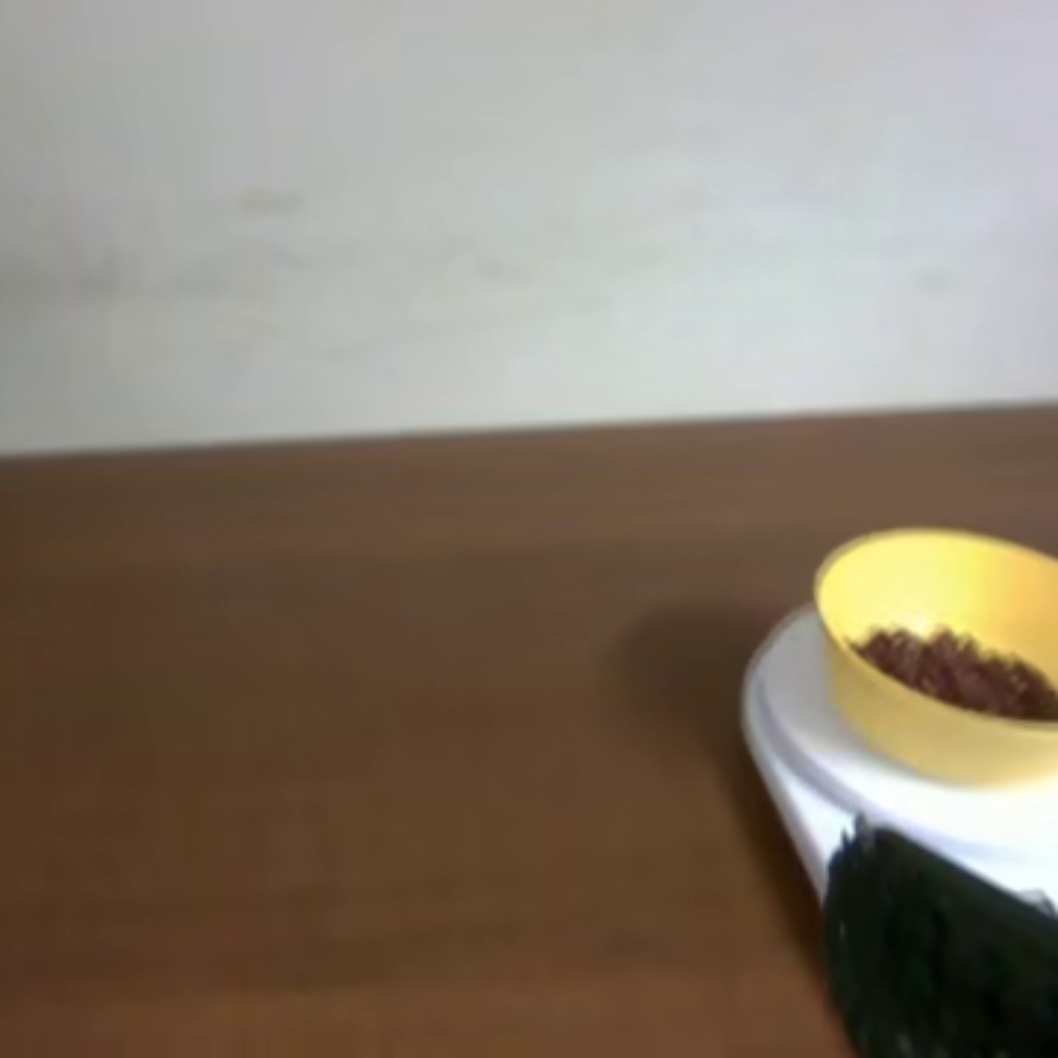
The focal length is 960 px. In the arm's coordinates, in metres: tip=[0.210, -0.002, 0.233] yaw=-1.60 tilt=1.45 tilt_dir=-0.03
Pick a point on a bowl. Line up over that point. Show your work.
Bowl: at (912, 577)
Going straight down, the gripper lands: below the picture
Offset right in the picture ~ 0.219 m
Offset up in the picture ~ 0.280 m
Picture right, in the arm's axes = (cos(yaw), sin(yaw)) = (cos(-1.60), sin(-1.60)) = (-0.029, -1.000)
Picture up, in the arm's axes = (-sin(yaw), cos(yaw)) = (1.000, -0.029)
Move = offset right * picture right + offset up * picture up = 0.219 * (-0.029, -1.000) + 0.280 * (1.000, -0.029) = (0.274, -0.227) m
Goal = tip + move = (0.210, -0.002) + (0.274, -0.227) = (0.484, -0.229) m
Length of the move = sqrt(0.274**2 + (-0.227)**2) = 0.356 m
Lined up before the move (within 0.02 m)? 0.356 >= 0.02, so no
